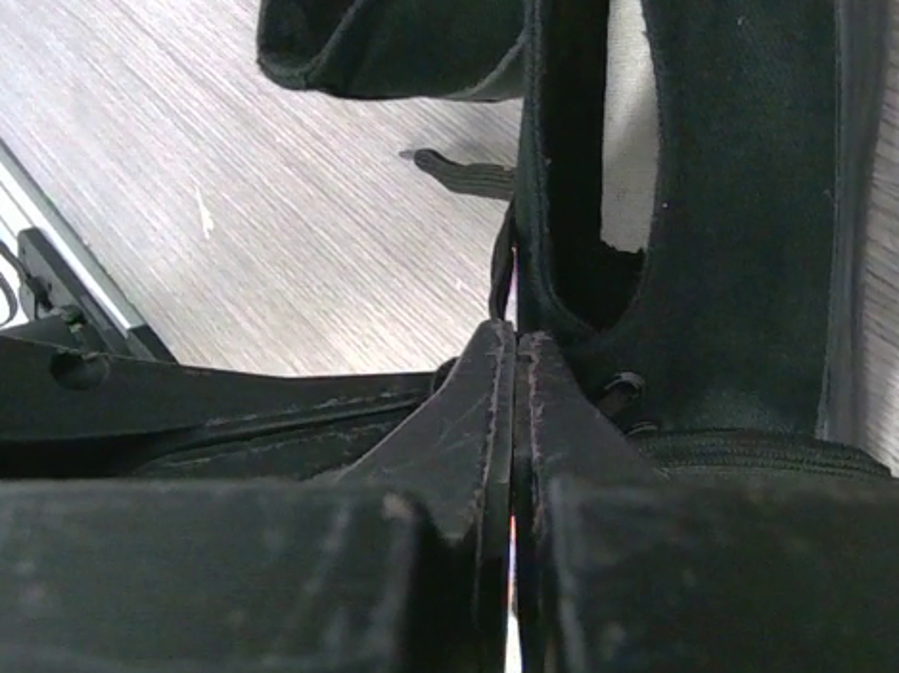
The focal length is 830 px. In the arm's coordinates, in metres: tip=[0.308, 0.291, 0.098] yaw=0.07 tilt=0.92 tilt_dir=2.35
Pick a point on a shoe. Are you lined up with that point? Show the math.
Shoe: pixel (390, 16)
Going straight down, the gripper lands at: (600, 305)
Offset right in the picture ~ -0.060 m
Offset up in the picture ~ 0.057 m
Picture right, in the arm's axes = (cos(yaw), sin(yaw)) = (cos(0.07), sin(0.07)) = (0.998, 0.070)
Picture up, in the arm's axes = (-sin(yaw), cos(yaw)) = (-0.070, 0.998)
Move = offset right * picture right + offset up * picture up = -0.060 * (0.998, 0.070) + 0.057 * (-0.070, 0.998) = (-0.064, 0.053) m
Goal = tip + move = (0.308, 0.291) + (-0.064, 0.053) = (0.244, 0.344) m
Distance to move = sqrt((-0.064)**2 + 0.053**2) = 0.083 m
Lined up (within 0.02 m)? 0.083 >= 0.02, so no
